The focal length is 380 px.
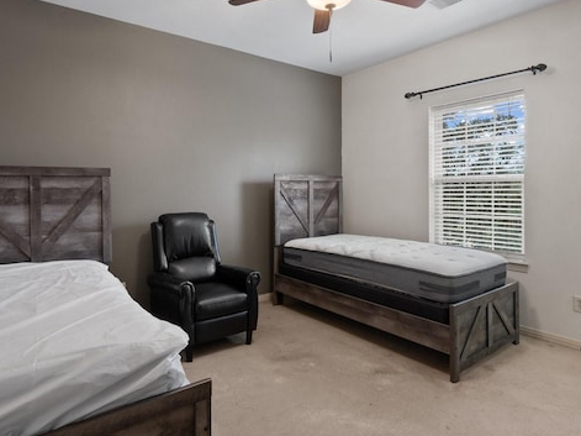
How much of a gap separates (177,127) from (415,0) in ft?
8.00

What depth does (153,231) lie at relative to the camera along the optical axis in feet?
11.2

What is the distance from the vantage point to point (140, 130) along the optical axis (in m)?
3.54

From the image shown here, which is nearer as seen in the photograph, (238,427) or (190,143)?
(238,427)

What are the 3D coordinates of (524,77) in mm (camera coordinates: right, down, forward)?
(2095, -1271, 3447)

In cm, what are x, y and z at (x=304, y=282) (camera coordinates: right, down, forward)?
(13, 65, 398)

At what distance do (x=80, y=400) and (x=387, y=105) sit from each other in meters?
4.37

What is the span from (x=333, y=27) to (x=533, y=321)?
10.6ft

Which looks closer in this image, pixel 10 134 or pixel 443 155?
pixel 10 134

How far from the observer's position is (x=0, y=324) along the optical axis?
4.55 feet

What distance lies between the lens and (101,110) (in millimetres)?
3303

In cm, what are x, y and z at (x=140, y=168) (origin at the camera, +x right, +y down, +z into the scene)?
(-145, -48, 356)

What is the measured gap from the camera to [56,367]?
1078 mm

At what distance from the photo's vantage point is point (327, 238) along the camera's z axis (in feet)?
13.9

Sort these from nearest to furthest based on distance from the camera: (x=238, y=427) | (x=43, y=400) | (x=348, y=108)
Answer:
(x=43, y=400), (x=238, y=427), (x=348, y=108)

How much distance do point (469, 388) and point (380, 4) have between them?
9.69 ft

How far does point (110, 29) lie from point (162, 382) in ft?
10.7

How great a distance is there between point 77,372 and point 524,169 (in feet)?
12.3

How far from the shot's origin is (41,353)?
3.69 feet

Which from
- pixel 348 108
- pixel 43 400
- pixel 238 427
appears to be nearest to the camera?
pixel 43 400

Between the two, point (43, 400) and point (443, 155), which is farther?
point (443, 155)

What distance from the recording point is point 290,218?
14.3 ft

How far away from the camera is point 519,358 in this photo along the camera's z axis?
3068 mm
